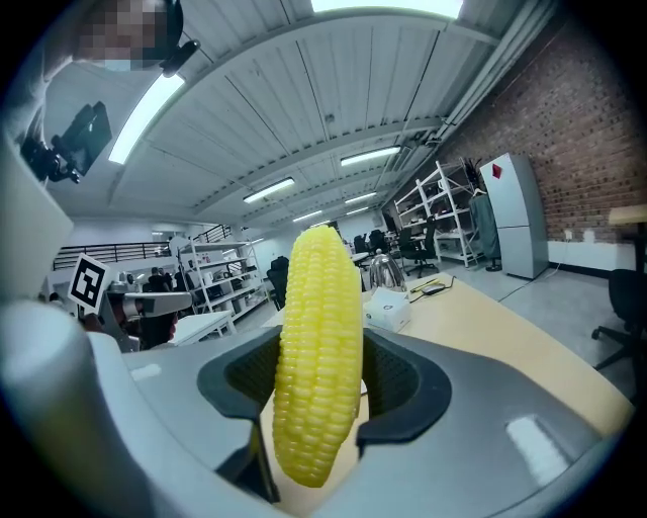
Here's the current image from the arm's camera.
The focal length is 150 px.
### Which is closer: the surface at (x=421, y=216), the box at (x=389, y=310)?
box at (x=389, y=310)

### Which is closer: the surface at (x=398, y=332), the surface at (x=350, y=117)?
surface at (x=398, y=332)

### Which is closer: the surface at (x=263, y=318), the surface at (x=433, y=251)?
surface at (x=433, y=251)

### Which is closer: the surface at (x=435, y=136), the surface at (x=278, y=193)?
surface at (x=435, y=136)

